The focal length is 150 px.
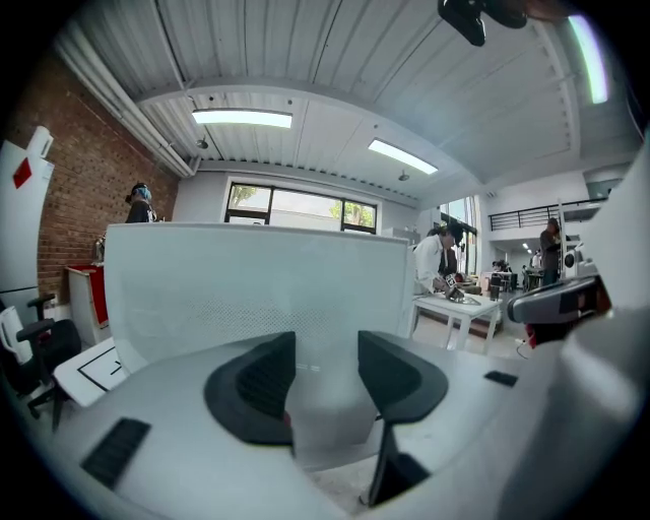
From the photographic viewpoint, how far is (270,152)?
232.4cm

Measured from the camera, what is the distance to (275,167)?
2.707 m

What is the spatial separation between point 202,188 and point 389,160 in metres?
3.594

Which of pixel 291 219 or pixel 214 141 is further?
pixel 291 219

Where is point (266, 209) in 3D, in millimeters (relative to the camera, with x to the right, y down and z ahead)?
(-1267, -1041, 3002)

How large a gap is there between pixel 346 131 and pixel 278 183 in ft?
5.665

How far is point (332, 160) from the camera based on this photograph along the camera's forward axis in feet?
8.409

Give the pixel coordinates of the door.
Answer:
(253,288)

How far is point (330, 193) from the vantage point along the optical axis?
10.892 feet

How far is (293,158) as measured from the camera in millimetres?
2527

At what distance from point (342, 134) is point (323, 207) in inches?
66.12

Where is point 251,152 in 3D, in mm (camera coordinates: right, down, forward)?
(-1372, -1933, 2284)

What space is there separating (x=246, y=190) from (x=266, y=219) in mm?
797

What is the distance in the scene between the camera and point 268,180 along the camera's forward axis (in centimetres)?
280.5

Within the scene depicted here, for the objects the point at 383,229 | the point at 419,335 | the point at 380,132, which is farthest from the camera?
the point at 383,229

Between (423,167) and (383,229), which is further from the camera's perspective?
(383,229)

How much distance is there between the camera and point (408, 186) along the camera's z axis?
10.457ft

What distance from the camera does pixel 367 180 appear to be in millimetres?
3154
